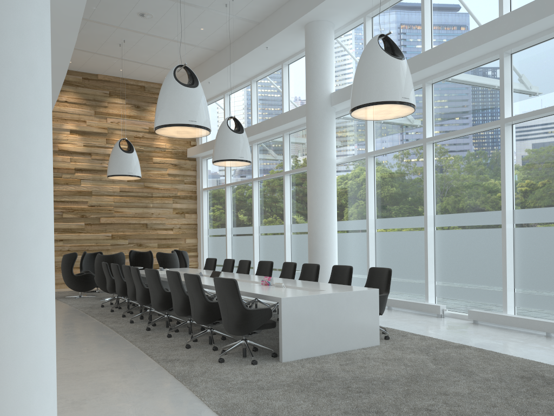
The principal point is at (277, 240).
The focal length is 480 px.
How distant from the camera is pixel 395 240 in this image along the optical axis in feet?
31.8

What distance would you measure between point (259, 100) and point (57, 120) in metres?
6.20

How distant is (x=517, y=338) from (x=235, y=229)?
394 inches

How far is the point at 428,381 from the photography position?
15.1ft

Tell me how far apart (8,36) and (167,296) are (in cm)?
505

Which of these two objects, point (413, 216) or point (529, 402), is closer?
point (529, 402)

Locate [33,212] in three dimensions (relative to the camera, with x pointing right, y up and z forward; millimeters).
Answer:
(-1420, 170, 2802)

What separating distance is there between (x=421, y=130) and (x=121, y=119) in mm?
10235

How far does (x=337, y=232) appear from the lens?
1126 centimetres

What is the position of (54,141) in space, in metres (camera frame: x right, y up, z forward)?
(-6.74, 3.01, 14.53)

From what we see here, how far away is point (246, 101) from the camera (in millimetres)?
14612

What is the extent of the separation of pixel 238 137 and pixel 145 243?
698 centimetres

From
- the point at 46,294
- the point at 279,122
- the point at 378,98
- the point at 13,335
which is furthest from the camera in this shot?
the point at 279,122

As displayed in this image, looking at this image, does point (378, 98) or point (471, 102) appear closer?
point (378, 98)

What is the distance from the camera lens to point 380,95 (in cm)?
609

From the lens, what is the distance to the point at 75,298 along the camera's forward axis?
1183cm

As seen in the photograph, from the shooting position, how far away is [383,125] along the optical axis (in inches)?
391

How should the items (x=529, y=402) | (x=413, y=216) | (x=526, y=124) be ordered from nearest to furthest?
(x=529, y=402) → (x=526, y=124) → (x=413, y=216)

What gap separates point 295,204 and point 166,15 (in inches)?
216

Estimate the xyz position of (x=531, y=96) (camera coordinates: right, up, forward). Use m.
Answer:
(3.80, 2.15, 7.16)

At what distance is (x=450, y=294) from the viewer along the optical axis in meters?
8.54

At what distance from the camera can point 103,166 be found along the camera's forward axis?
15.2 meters

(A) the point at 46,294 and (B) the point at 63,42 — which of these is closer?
(A) the point at 46,294
